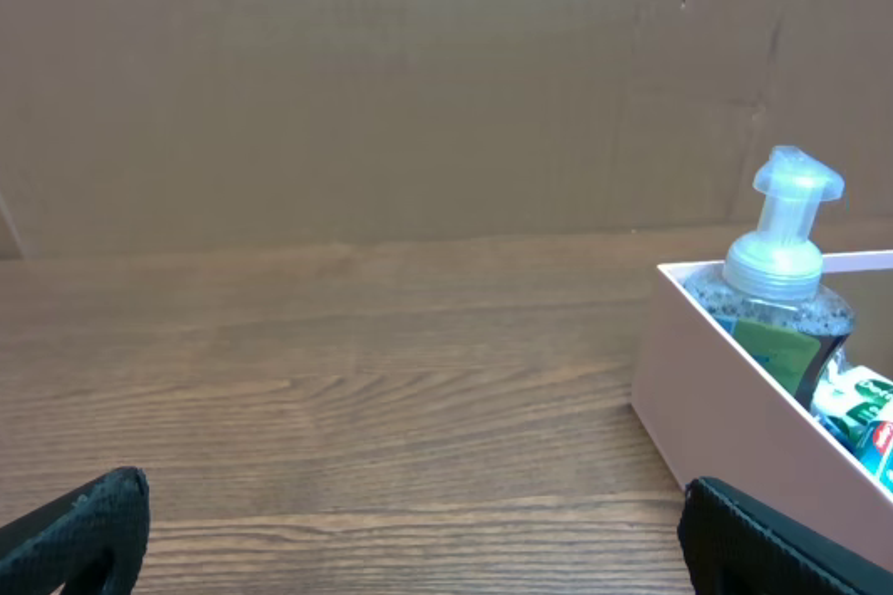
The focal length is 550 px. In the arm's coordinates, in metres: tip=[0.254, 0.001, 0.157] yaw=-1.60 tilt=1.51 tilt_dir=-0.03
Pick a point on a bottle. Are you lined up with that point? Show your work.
Bottle: at (783, 315)
Where the gripper would land, going straight down: below the picture
Error right in the picture ~ 0.181 m
Error up in the picture ~ 0.163 m
Picture right, in the arm's axes = (cos(yaw), sin(yaw)) = (cos(-1.60), sin(-1.60)) = (-0.029, -1.000)
Picture up, in the arm's axes = (-sin(yaw), cos(yaw)) = (1.000, -0.029)
Move = error right * picture right + error up * picture up = 0.181 * (-0.029, -1.000) + 0.163 * (1.000, -0.029) = (0.158, -0.186) m
Goal = tip + move = (0.254, 0.001) + (0.158, -0.186) = (0.412, -0.185) m
Distance to move = sqrt(0.158**2 + (-0.186)**2) = 0.244 m
Lined up (within 0.02 m)? 0.244 >= 0.02, so no
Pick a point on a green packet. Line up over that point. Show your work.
Green packet: at (850, 396)
Where the gripper would land, going straight down: below the picture
Error right in the picture ~ 0.256 m
Error up in the picture ~ 0.186 m
Picture right, in the arm's axes = (cos(yaw), sin(yaw)) = (cos(-1.60), sin(-1.60)) = (-0.029, -1.000)
Picture up, in the arm's axes = (-sin(yaw), cos(yaw)) = (1.000, -0.029)
Move = error right * picture right + error up * picture up = 0.256 * (-0.029, -1.000) + 0.186 * (1.000, -0.029) = (0.179, -0.261) m
Goal = tip + move = (0.254, 0.001) + (0.179, -0.261) = (0.433, -0.260) m
Distance to move = sqrt(0.179**2 + (-0.261)**2) = 0.316 m
Lined up to begin with (within 0.02 m)? 0.316 >= 0.02, so no
